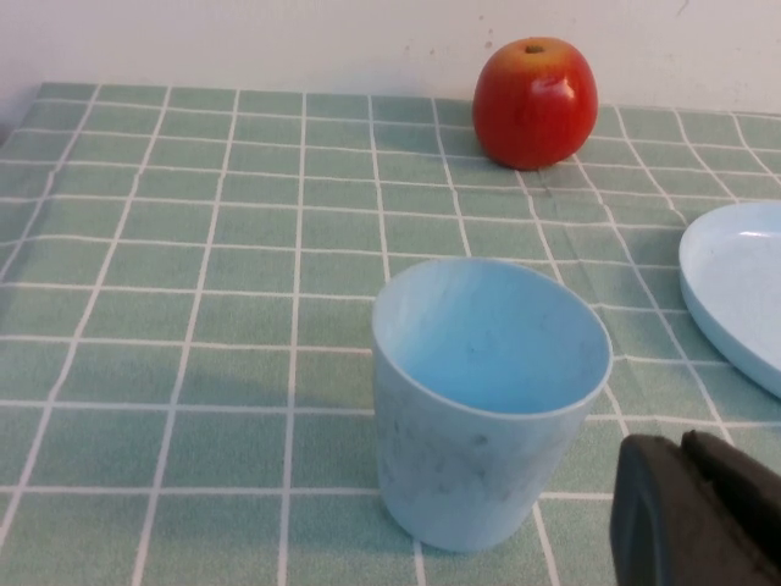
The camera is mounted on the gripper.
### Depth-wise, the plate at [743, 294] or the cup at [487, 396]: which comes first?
the cup

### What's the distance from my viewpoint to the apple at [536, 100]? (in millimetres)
456 millimetres

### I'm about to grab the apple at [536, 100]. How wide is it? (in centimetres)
7.9 centimetres

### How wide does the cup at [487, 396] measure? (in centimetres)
6.7 centimetres

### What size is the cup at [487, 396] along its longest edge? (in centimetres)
10.1 centimetres

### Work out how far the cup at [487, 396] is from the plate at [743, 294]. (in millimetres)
194 millimetres

